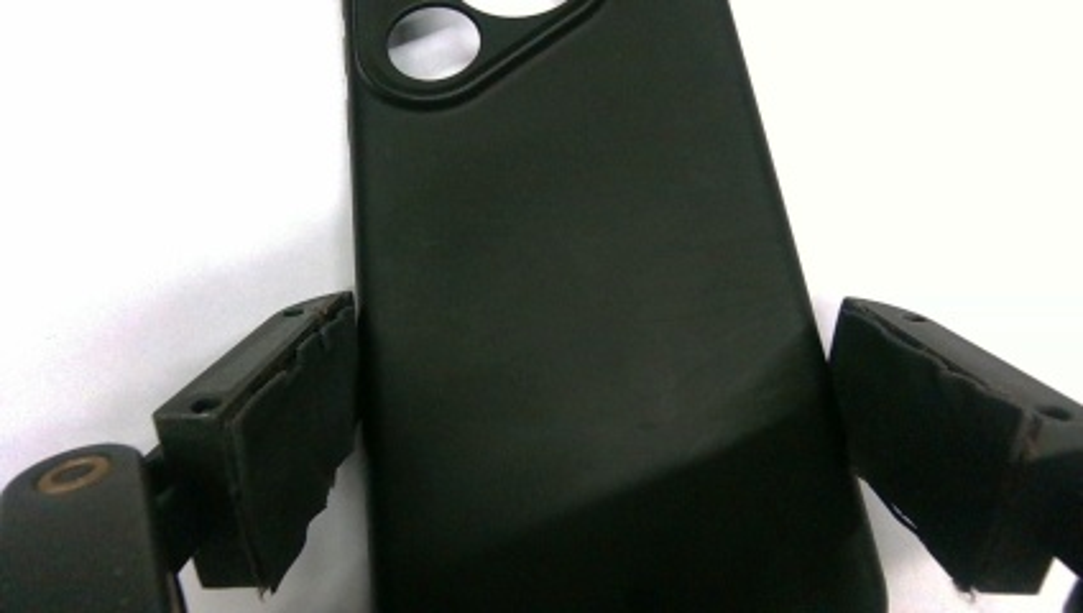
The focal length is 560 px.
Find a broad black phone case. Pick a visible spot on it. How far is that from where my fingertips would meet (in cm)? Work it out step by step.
Where the fingertips would meet: pixel (589, 344), depth ~ 11.4 cm
Broad black phone case: pixel (604, 435), depth ~ 8.5 cm
Forward = object depth - fingertip depth = 8.5 - 11.4 = -2.9 cm
Right of the fingertips ~ 0.0 cm
Down from the fingertips ~ 1.2 cm
Total distance = sqrt(forward**2 + right**2 + down**2) = sqrt((-2.9)**2 + 0.0**2 + 1.2**2) = 3.1 cm
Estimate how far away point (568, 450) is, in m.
0.09
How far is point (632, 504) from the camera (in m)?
0.08
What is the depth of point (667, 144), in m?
0.10
